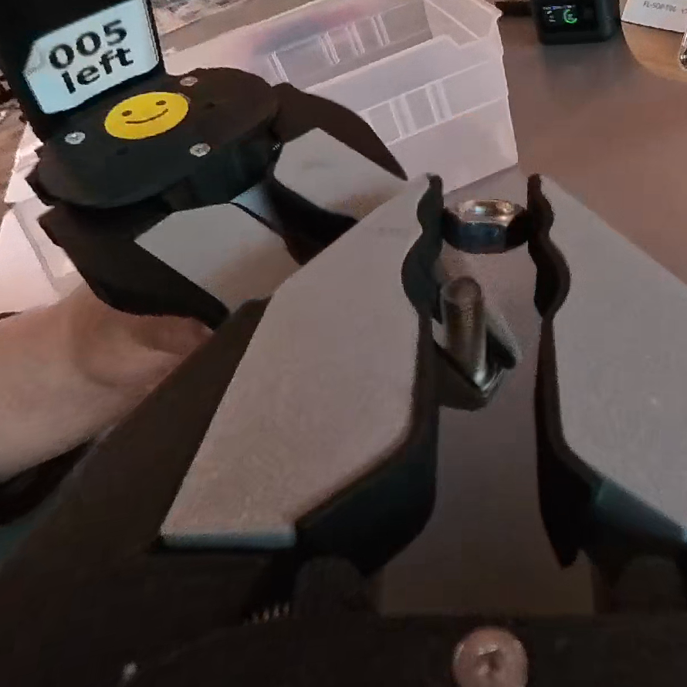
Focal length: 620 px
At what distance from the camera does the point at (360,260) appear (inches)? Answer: 4.1 inches
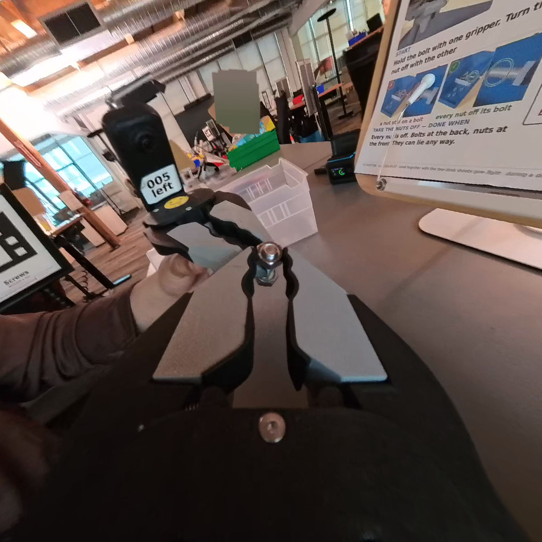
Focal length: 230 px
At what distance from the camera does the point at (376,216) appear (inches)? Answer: 14.4 inches
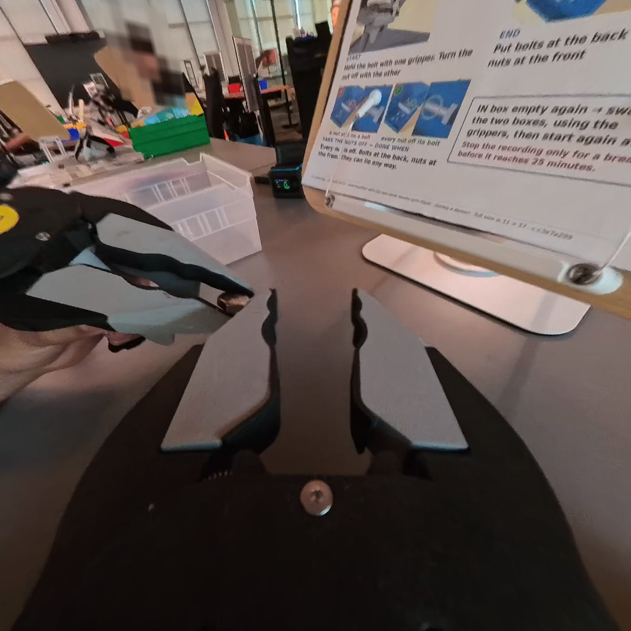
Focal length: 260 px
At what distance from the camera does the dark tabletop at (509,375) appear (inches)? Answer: 7.9 inches
